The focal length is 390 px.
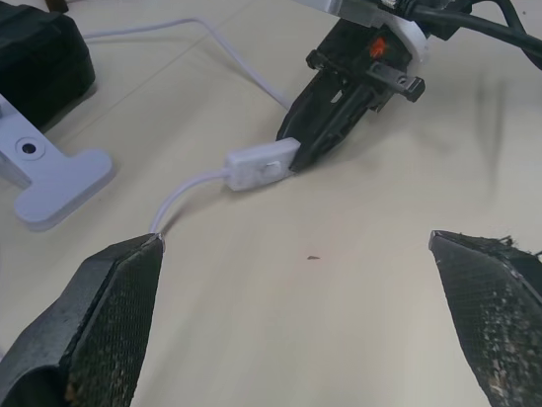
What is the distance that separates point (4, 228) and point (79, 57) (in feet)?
0.530

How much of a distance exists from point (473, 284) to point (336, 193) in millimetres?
191

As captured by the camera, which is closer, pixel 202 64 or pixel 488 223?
pixel 488 223

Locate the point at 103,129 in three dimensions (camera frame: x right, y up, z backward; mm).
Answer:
(-141, 62, -325)

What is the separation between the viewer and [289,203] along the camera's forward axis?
0.872 ft

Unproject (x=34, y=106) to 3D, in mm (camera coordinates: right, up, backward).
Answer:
(-189, 78, -306)

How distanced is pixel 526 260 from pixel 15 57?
1.122ft

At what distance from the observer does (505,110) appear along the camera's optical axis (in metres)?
0.326

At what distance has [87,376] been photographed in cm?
6.1

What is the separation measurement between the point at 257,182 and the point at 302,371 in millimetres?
126

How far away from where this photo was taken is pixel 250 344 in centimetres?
20.2

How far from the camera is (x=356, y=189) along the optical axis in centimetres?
27.3

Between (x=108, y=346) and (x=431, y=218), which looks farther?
(x=431, y=218)

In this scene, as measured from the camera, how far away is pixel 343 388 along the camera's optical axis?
0.185 m

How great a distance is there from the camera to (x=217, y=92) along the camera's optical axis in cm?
35.5

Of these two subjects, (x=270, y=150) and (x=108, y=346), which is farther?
(x=270, y=150)

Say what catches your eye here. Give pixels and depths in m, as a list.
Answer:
- switch (263, 163): 0.259 m

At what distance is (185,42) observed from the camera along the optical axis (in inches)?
16.49
